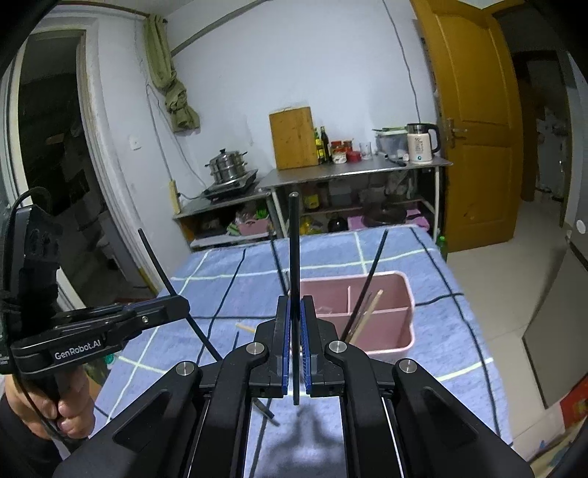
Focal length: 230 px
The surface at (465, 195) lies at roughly 1.18 meters from the camera.
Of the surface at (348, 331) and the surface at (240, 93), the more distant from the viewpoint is the surface at (240, 93).
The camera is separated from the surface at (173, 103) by 1.28 meters.
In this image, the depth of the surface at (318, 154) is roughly 1.51 meters.
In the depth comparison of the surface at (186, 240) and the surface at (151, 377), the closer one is the surface at (151, 377).
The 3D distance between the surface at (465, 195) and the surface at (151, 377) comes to 1.81 meters.
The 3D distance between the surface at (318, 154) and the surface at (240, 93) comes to 0.77 meters.
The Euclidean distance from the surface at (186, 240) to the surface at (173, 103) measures 1.08 meters.
